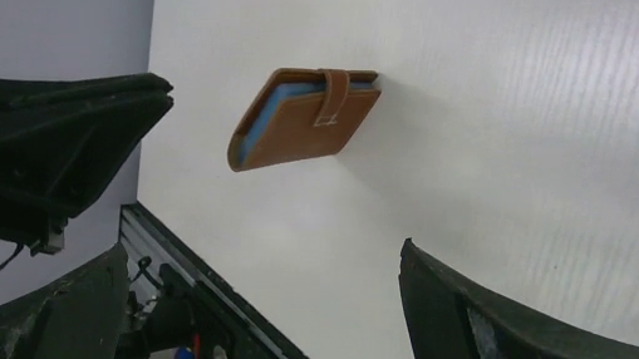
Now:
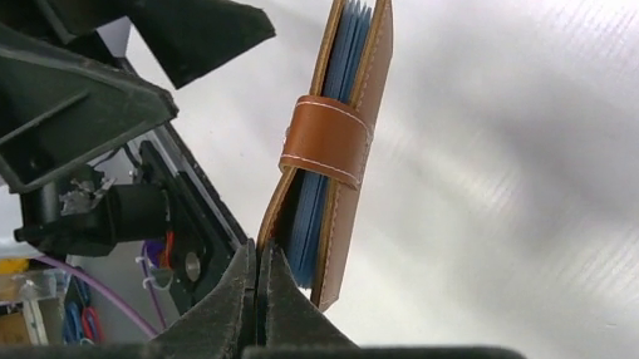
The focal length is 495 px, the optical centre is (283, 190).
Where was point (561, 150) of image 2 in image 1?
[451, 161]
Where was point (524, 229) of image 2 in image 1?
[446, 224]
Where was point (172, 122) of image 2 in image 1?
[183, 240]
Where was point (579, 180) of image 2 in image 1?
[467, 177]
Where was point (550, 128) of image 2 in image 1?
[441, 150]
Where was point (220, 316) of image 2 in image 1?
on the gripper
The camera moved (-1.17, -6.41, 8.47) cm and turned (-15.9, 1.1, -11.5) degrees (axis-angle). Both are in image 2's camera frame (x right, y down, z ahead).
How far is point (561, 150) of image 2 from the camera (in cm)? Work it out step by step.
Same point in image 1: (451, 161)
Lens distortion: small
Without the rotation = (451, 161) rotated by (15.9, -1.1, 11.5) degrees = (465, 54)
Disparity in x = 465 - 561 = -96 px
Pixels from centre = 465 - 283 = 182 px
Depth = (focal length · move right - pixels from centre · move ahead) / disparity = (495 · (-1.17) - 182 · 8.47) / (-96) = (-579.15 - 1541.54) / (-96) = -2120.69 / (-96) = 22.1 cm
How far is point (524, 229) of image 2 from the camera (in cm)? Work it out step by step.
Same point in image 1: (446, 224)
Lens distortion: small
Without the rotation = (446, 224) rotated by (15.9, -1.1, 11.5) degrees = (441, 118)
Disparity in y = 118 - 229 = -111 px
Pixels from centre = 118 - 190 = -72 px
Depth = (focal length · move down - pixels from centre · move ahead) / disparity = (495 · (-6.41) - (-72) · 8.47) / (-111) = (-3172.95 - (-609.84)) / (-111) = -2563.11 / (-111) = 23.1 cm
